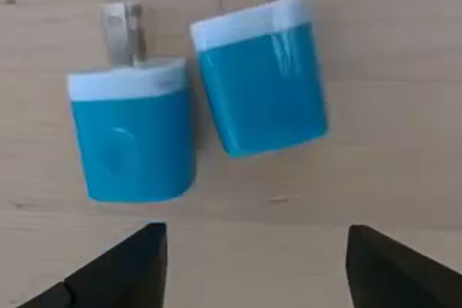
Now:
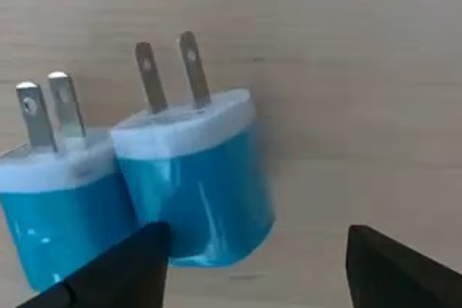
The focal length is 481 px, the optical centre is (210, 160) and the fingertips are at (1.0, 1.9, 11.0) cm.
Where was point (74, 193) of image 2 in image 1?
[155, 101]
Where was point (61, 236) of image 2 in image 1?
[136, 140]
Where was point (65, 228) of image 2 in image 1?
[141, 133]
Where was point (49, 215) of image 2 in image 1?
[126, 120]
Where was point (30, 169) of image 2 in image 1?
[111, 78]
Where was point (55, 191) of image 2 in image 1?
[135, 99]
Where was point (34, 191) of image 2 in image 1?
[113, 98]
